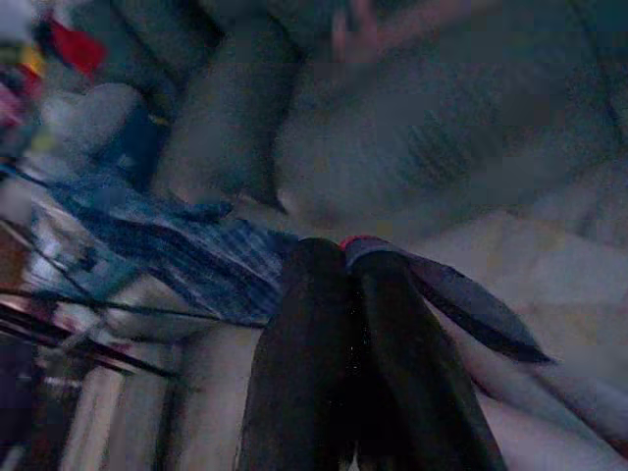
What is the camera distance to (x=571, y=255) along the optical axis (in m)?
0.684

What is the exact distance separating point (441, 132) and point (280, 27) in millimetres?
559

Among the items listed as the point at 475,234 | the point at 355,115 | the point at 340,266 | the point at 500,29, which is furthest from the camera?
the point at 475,234

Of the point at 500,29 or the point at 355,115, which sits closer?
the point at 500,29

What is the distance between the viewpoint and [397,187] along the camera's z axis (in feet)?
1.949

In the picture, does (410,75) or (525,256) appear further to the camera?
(525,256)

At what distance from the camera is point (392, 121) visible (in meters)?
0.548

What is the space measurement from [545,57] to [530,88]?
0.035m

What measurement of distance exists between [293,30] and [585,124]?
2.034 ft

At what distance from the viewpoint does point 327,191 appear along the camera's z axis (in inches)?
25.01

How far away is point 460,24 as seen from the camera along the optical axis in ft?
1.635

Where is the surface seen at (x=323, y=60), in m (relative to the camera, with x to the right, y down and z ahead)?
(0.015, -0.348, 0.790)

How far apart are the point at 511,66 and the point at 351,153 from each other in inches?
9.17

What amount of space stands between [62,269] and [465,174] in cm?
100.2

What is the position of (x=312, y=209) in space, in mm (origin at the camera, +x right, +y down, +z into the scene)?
(-5, -43, 666)

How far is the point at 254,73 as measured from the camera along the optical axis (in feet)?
2.779

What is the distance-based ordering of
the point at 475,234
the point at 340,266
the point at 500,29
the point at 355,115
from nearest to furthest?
the point at 340,266 → the point at 500,29 → the point at 355,115 → the point at 475,234

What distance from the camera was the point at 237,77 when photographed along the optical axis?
83.5 centimetres

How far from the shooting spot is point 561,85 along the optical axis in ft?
1.488

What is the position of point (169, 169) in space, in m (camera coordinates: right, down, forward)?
(-0.284, -0.128, 0.772)

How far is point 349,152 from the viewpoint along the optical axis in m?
0.596

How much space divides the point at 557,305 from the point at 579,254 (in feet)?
0.311

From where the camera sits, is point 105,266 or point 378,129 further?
point 105,266
